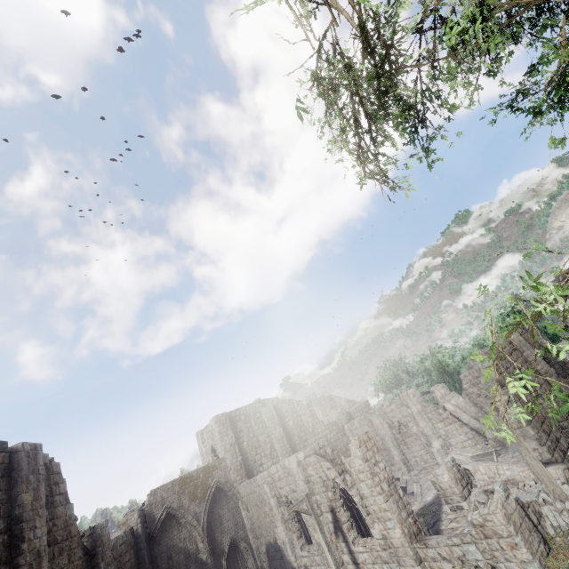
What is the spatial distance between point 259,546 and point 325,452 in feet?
34.0

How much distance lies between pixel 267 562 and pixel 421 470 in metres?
14.8

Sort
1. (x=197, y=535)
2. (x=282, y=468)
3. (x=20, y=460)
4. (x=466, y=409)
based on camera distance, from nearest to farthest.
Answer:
(x=20, y=460), (x=282, y=468), (x=197, y=535), (x=466, y=409)

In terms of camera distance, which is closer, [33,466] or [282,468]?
[33,466]

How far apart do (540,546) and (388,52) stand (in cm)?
1488

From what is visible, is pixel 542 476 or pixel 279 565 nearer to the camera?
pixel 542 476

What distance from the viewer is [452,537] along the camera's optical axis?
11.2 meters

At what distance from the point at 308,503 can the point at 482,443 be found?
16.6 meters

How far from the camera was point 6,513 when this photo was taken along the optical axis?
10914 millimetres

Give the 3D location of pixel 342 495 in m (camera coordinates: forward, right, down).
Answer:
(16.11, 3.30, 11.96)

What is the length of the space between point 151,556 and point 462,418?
24575 mm

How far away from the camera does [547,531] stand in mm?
10453

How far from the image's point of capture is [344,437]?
3216cm

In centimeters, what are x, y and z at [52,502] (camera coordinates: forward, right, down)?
(1323, -1077, 1015)

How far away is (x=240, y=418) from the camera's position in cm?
2791

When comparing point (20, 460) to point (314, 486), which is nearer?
point (20, 460)

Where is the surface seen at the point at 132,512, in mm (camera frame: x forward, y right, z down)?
(19172, -10215, 15367)

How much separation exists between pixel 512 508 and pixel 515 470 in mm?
4868

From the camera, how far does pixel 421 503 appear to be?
18.7 meters

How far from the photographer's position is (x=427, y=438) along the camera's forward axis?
25625 mm

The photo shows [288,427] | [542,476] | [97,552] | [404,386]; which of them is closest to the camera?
[542,476]

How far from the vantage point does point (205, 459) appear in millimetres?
28188

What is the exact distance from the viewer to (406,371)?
1813 inches
